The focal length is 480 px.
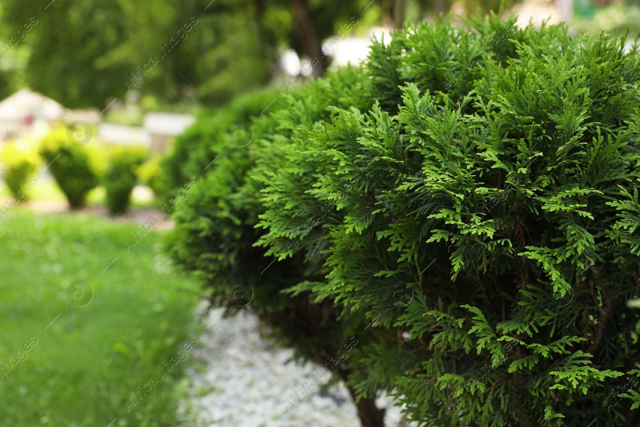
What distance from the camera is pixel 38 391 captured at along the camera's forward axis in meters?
4.47

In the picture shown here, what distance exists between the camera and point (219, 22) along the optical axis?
1684 centimetres

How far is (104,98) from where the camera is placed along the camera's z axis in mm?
25141

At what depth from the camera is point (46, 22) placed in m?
21.9

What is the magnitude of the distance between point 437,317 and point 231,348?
452 cm

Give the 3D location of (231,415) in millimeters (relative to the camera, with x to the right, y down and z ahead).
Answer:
(-849, 1940, 4633)

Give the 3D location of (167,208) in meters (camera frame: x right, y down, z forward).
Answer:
(-2.09, -0.07, 6.64)

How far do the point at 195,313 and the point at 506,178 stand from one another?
5.59 metres

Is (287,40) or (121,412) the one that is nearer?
(121,412)

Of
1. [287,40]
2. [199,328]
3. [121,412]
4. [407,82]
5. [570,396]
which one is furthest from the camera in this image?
[287,40]

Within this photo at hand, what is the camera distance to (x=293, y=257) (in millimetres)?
3182

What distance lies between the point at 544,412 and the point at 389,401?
216 cm

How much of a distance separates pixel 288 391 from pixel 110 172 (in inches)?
387

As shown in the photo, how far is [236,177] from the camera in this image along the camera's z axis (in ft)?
11.0

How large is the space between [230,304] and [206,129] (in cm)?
399

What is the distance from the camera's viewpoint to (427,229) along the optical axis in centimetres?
196

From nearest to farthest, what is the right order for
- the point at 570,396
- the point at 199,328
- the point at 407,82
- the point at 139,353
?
the point at 570,396 → the point at 407,82 → the point at 139,353 → the point at 199,328

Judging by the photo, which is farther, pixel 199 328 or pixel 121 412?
pixel 199 328

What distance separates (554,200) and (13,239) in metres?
10.3

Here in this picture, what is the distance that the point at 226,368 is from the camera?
557cm

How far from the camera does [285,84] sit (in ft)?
33.1

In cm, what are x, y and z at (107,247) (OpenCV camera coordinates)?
(-406, 64, 922)

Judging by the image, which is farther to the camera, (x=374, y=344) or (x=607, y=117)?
(x=374, y=344)
